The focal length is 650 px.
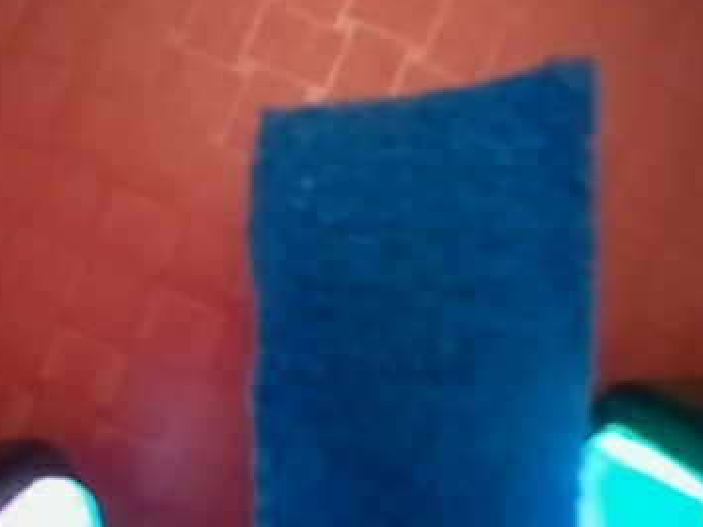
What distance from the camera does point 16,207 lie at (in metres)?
0.07

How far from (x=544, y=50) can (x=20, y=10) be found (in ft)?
0.19

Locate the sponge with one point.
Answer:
[420, 402]

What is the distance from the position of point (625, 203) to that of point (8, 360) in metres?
0.07

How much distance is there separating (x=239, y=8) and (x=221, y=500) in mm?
53

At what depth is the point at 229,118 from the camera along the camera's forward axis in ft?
0.23

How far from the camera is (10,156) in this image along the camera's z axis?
0.07m

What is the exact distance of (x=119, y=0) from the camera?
69mm

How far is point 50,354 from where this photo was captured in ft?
0.23

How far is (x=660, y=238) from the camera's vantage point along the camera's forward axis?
69mm

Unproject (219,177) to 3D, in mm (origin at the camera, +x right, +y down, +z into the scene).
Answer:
(-14, -9, 69)

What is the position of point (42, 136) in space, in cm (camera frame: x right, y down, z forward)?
(-3.3, -1.4, 6.9)

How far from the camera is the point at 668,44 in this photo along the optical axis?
69mm

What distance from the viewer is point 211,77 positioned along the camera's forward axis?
0.226ft
